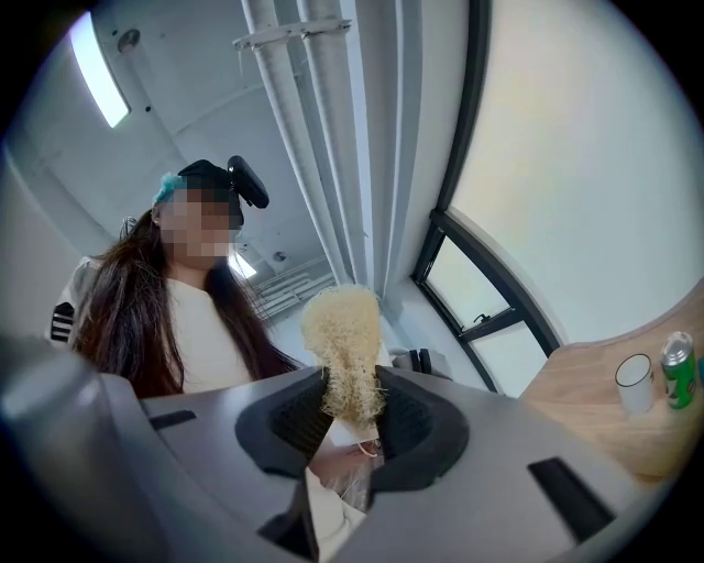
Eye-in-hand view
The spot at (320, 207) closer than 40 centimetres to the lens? no
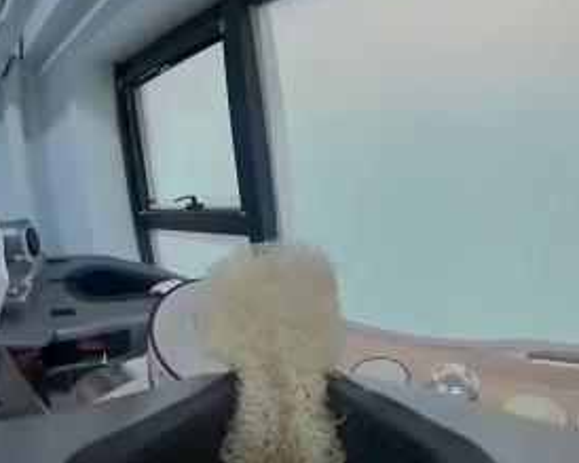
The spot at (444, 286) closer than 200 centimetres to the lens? yes
